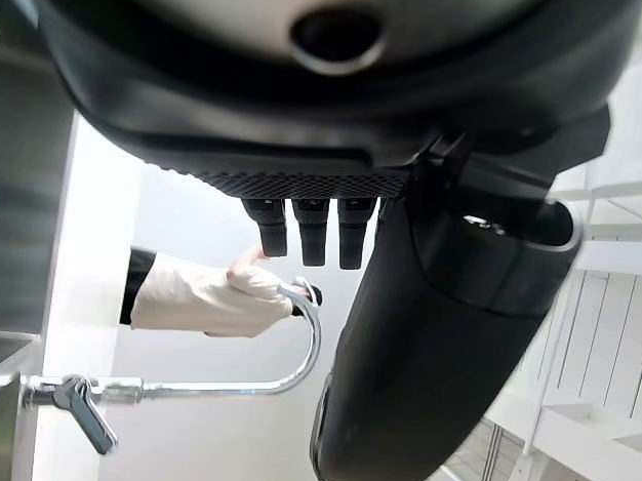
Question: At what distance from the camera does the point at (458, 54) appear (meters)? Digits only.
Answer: 0.045

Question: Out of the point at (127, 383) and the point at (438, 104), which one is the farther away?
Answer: point at (127, 383)

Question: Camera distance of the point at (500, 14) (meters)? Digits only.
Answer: 0.041

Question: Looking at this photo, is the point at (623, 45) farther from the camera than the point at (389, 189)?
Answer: No

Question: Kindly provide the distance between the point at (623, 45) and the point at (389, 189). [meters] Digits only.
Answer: 0.047

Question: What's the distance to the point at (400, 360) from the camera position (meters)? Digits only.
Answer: 0.064

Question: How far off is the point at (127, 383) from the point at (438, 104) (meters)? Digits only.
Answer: 0.491

